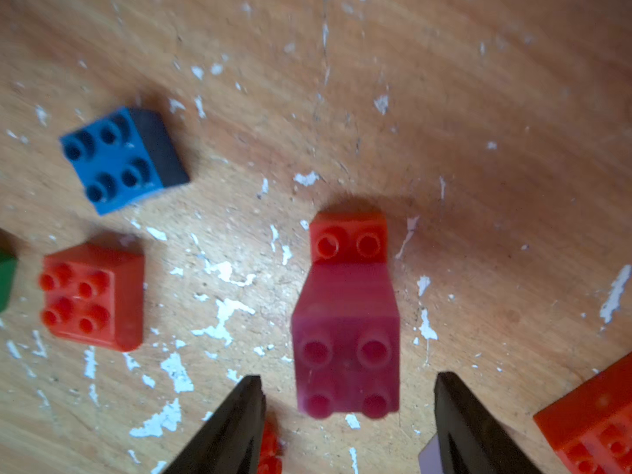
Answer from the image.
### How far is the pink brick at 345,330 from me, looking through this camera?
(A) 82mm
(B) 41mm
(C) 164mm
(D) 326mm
A

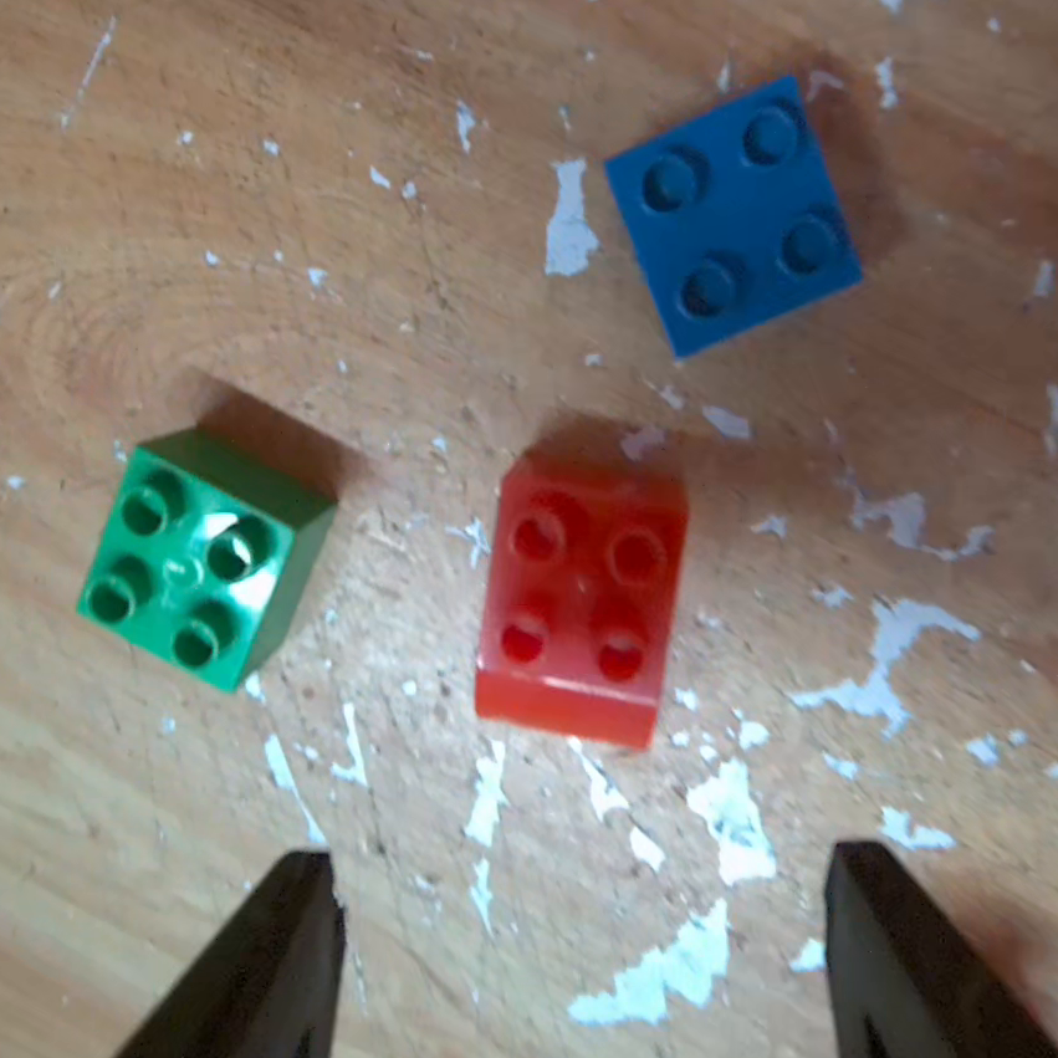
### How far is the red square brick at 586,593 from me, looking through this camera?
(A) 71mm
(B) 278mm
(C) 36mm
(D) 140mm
D

